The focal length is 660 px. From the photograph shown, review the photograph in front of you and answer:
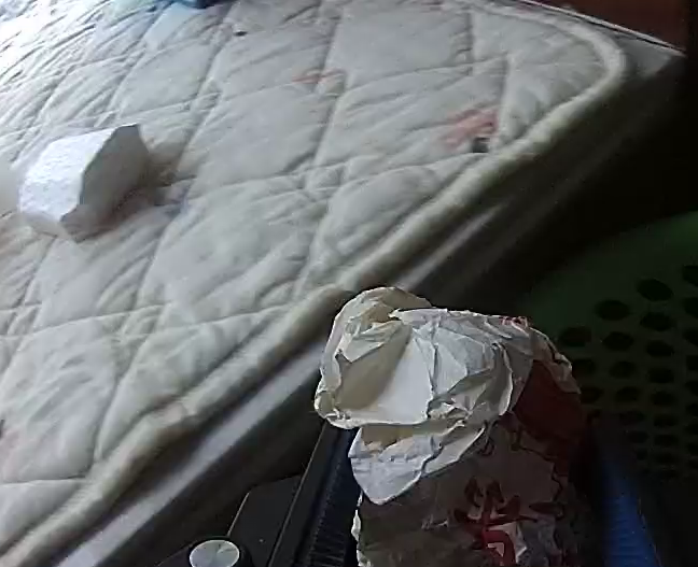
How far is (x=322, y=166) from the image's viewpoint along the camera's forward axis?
0.277m

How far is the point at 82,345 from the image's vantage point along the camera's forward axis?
255 millimetres

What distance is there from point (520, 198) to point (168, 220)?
0.153 m

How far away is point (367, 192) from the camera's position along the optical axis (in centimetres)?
25.5

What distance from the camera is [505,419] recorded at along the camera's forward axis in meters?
0.098

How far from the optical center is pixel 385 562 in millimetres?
103

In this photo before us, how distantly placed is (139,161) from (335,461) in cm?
24.9

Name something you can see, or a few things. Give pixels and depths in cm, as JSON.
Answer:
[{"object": "crumpled paper wrapper", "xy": [465, 462], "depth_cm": 9.6}]

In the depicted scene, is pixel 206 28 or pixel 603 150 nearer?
pixel 603 150

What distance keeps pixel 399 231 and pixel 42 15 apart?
583 millimetres

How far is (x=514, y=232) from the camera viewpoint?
0.820 ft

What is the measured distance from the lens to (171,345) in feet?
0.784

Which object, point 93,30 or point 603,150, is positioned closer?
point 603,150

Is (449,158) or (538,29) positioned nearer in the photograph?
(449,158)

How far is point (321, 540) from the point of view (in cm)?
9.0

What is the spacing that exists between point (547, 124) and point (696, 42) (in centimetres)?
9.4

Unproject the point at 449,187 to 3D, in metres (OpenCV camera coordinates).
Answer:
(0.037, -0.036, 0.244)

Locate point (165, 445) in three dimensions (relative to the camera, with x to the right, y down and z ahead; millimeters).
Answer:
(-63, 54, 215)
